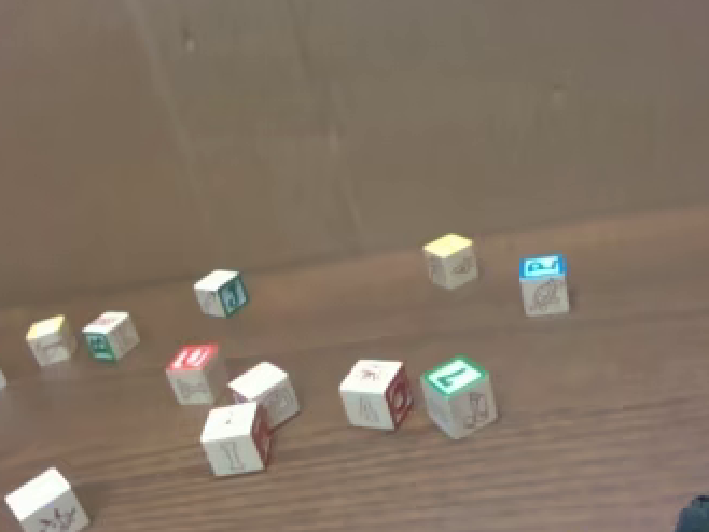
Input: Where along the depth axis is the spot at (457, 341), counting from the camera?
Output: 483 millimeters
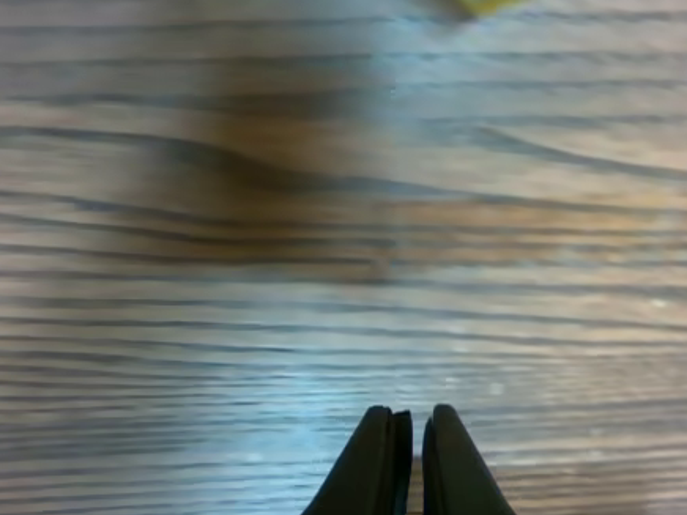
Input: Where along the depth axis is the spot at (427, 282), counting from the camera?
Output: 122 millimeters
